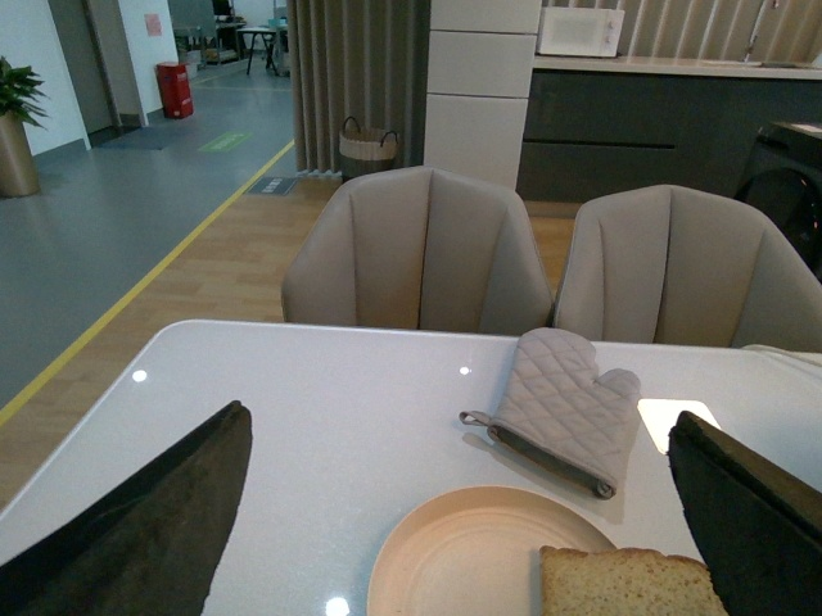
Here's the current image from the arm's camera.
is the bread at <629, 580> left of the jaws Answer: no
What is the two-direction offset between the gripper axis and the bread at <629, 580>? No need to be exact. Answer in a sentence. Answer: It's 17 centimetres to the right and 33 centimetres down.
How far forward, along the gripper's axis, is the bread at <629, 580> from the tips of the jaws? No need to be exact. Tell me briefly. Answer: 17 centimetres in the pointing direction.
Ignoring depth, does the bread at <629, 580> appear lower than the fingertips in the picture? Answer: Yes.
